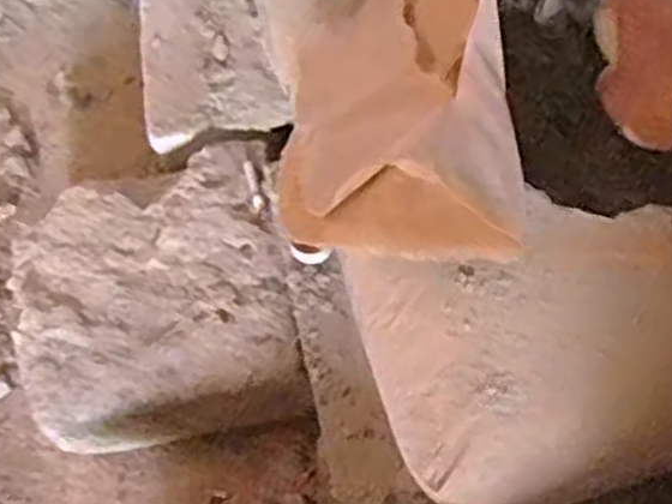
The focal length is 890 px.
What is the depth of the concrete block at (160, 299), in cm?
67.5
